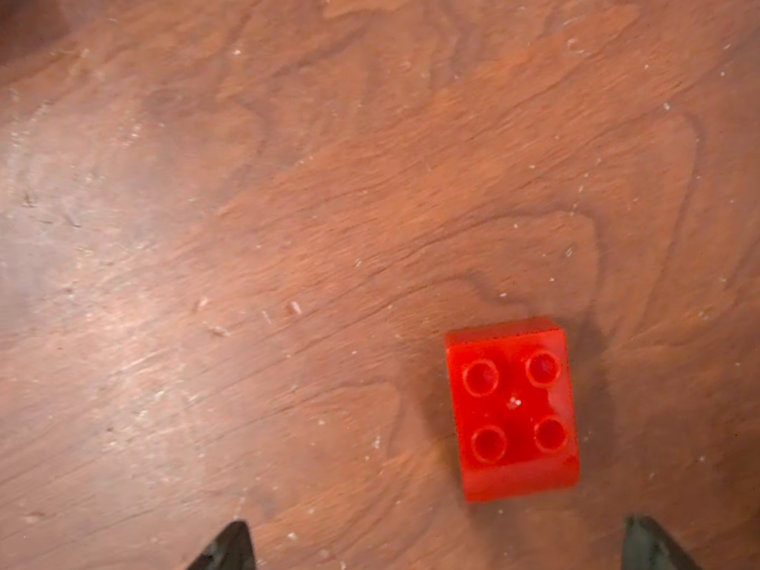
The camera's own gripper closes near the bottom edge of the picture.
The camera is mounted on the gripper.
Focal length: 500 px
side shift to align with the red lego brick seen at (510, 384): right: 0.7 in
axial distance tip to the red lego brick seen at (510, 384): 1.7 in
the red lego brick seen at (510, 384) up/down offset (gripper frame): up: 0.1 in
